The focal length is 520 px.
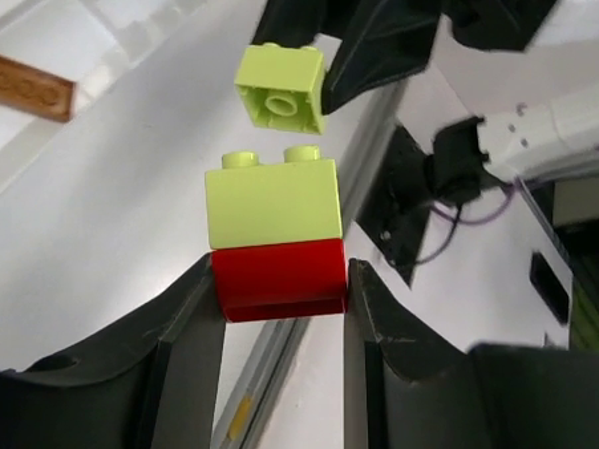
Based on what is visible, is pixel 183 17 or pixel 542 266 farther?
pixel 542 266

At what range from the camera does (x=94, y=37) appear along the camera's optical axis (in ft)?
1.396

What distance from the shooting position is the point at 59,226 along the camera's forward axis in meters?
0.375

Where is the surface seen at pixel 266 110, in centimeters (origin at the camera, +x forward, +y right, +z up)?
(22.0, -1.4, 4.8)

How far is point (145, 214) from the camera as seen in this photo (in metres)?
0.427

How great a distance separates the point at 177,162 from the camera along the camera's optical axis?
461 mm

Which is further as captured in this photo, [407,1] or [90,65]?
[90,65]

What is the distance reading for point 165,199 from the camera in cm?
44.4

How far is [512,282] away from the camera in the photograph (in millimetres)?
887

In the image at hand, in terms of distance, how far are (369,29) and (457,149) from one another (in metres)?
0.396

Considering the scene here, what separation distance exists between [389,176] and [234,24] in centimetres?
26.8

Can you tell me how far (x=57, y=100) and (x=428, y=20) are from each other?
10.87 inches

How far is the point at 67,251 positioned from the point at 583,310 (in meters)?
3.848

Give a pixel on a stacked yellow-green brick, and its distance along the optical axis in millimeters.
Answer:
(274, 199), 126 millimeters

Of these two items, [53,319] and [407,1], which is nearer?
[407,1]

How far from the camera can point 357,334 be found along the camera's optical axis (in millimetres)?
91

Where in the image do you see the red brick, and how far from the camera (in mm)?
(279,276), 128 mm

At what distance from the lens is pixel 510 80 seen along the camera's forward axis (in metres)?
0.825

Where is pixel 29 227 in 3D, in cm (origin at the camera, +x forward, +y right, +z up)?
(36.1, -18.8, -0.2)
